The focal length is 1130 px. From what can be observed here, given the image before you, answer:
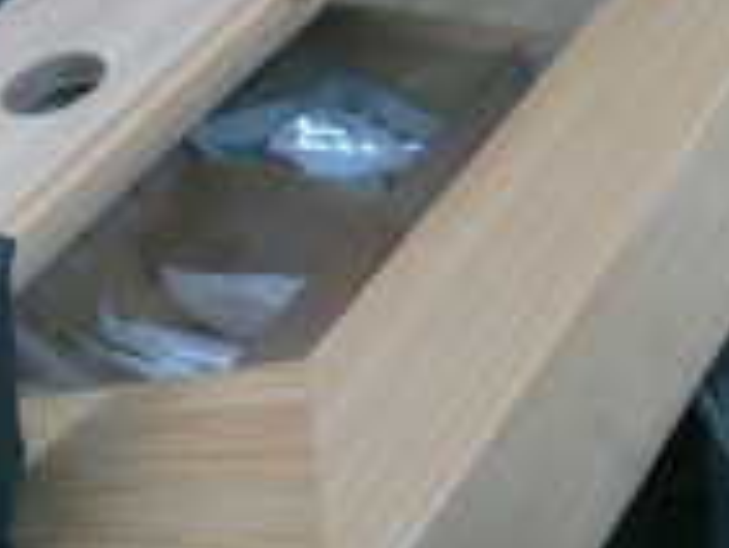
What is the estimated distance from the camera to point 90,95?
48.7 cm

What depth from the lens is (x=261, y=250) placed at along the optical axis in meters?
0.300

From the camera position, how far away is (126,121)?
312mm

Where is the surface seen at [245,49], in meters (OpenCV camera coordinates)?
(-0.036, -0.066, 0.335)

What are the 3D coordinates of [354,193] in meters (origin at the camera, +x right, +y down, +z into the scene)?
(-0.004, -0.019, 0.280)

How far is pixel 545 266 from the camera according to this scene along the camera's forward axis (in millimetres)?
86

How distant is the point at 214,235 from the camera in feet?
1.014

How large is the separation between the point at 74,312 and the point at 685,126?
0.725 feet

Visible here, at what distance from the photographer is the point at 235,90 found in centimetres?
32.8

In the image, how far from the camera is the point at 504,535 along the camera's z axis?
7.3cm

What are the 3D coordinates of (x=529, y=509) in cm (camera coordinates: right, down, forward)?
(1.1, 1.6, 7.5)

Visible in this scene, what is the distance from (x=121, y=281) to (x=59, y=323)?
0.079 ft

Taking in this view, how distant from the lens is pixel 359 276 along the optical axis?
0.263 metres

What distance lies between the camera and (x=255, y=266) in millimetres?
303
